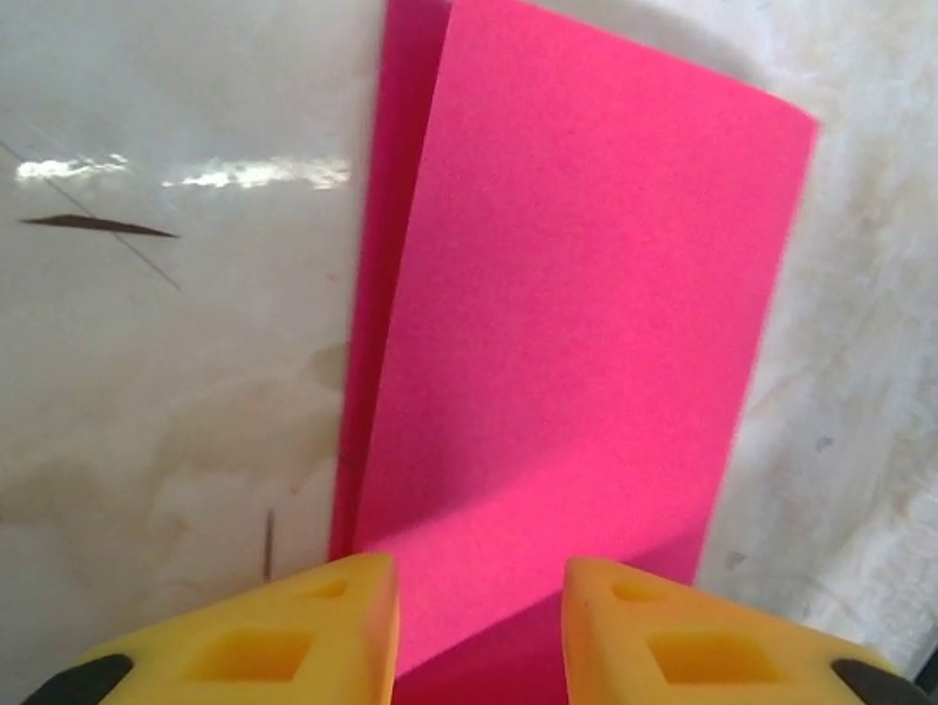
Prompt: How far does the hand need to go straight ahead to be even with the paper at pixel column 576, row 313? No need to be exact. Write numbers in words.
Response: three centimetres

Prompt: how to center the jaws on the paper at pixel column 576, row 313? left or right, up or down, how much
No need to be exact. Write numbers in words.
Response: one centimetre right; three centimetres up

